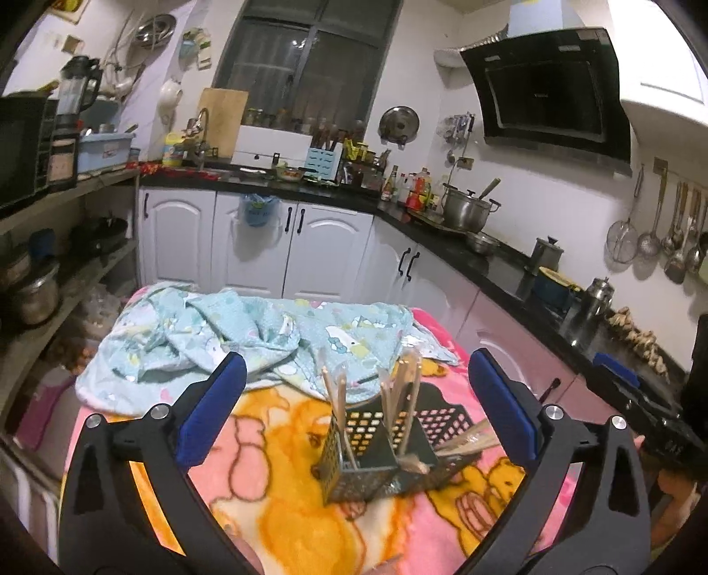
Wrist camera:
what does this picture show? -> a wide view of a busy kitchen, with a colourful covered table in front of a two-fingered gripper.
I need to know which of the crumpled light blue cloth seen at column 248, row 336 and the surface at column 361, row 483 is farther from the camera. Reply in plain English. -> Depth comparison of the crumpled light blue cloth seen at column 248, row 336 and the surface at column 361, row 483: the farther is the crumpled light blue cloth seen at column 248, row 336.
Is the separation between the surface at column 291, row 404 and the camera under 0.7 m? Return a boolean. -> True
In terms of distance to the camera, which is greater: the dark perforated utensil holder seen at column 376, row 460 or the surface at column 452, row 210? Reply in plain English. -> For the dark perforated utensil holder seen at column 376, row 460 versus the surface at column 452, row 210, the deeper object is the surface at column 452, row 210.
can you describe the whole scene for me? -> it's a kitchen with pale cabinets, a dark counter full of pots and bottles, and a black range hood on the right wall. in front is a table with a bright pink and orange cartoon cover, a rumpled light blue cloth and a dark basket holding wrapped sticks. shelves with pots and appliances run along the left side.
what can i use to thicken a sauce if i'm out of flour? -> cornstarch mixed with cold water
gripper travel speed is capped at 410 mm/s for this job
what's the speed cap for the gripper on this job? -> the cap is 410 mm/s.
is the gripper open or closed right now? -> it's open, with a wide gap between the two fingers.
